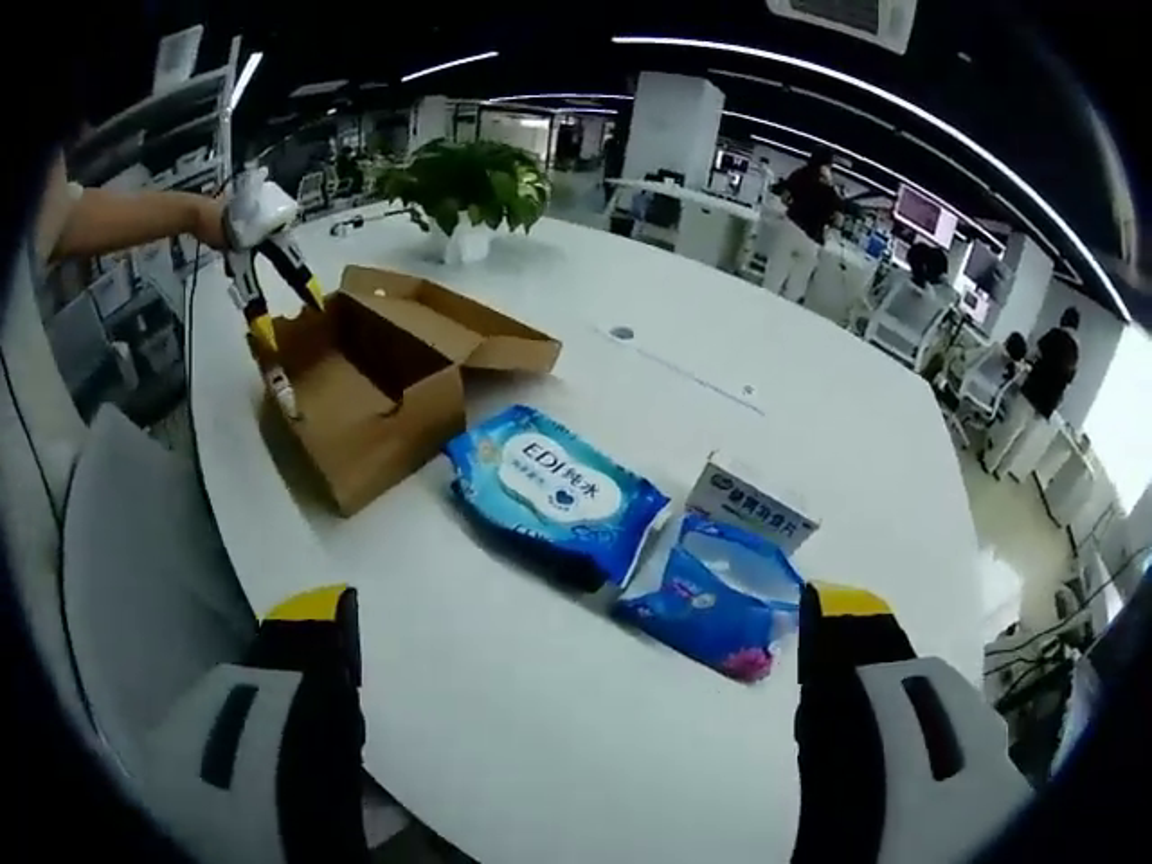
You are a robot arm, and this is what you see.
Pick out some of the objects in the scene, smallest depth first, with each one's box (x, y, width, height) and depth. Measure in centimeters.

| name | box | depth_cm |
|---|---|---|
| blue wet wipes pack | [614, 513, 189, 169] | 21.6 |
| blue wet wipes pack | [445, 405, 225, 187] | 28.6 |
| white small box | [686, 452, 133, 104] | 30.2 |
| brown cardboard box | [274, 265, 288, 252] | 42.9 |
| green potted plant | [376, 139, 175, 124] | 61.8 |
| white desk | [805, 236, 73, 90] | 211.4 |
| white desk | [605, 178, 155, 45] | 265.3 |
| white office chair | [297, 171, 29, 41] | 357.8 |
| computer monitor | [720, 151, 29, 22] | 438.1 |

